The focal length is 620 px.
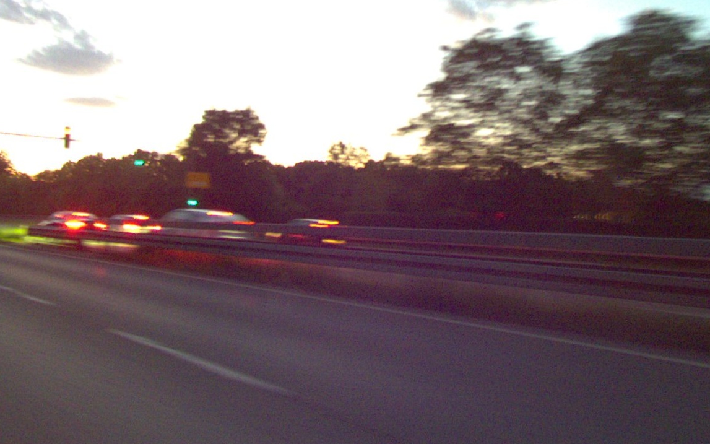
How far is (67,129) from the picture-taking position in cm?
3682

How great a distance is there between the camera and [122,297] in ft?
33.7

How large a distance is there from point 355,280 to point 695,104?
25176 mm

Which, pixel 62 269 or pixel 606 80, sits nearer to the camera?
pixel 62 269

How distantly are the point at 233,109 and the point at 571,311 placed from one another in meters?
51.4

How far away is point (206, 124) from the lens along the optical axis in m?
55.9

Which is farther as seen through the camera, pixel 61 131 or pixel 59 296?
pixel 61 131

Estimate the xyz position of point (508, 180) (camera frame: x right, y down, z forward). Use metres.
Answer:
(8.63, -2.28, 35.23)

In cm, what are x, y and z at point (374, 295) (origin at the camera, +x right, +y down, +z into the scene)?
(33, 122, 1063)

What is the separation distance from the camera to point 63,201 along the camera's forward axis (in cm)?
7780

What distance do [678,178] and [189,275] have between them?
22.0 metres

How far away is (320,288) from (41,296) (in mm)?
4877

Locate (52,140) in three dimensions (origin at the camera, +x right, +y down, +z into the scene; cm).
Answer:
(-1839, -481, 3663)

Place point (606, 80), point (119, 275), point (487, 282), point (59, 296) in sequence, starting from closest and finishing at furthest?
point (487, 282)
point (59, 296)
point (119, 275)
point (606, 80)

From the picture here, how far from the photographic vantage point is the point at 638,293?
7.28 metres

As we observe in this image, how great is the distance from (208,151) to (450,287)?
1704 inches

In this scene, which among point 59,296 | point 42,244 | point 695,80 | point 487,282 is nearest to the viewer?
point 487,282

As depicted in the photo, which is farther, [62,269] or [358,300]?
[62,269]

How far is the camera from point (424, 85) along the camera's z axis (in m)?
38.1

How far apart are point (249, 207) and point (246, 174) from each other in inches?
297

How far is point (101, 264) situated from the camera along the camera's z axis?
16.8m

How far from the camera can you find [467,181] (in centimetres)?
3449

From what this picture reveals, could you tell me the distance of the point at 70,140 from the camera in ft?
121
